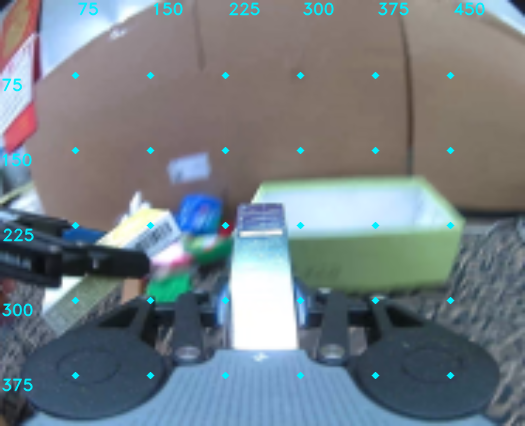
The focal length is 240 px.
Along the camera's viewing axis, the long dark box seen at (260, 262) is 14 cm out.
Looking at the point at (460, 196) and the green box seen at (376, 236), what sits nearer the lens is the green box seen at (376, 236).
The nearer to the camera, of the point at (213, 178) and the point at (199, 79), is the point at (199, 79).
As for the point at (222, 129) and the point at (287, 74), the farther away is the point at (222, 129).
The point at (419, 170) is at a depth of 36 cm.
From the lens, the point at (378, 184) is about 36 cm away.
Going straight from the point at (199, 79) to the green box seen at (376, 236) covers 35 cm.
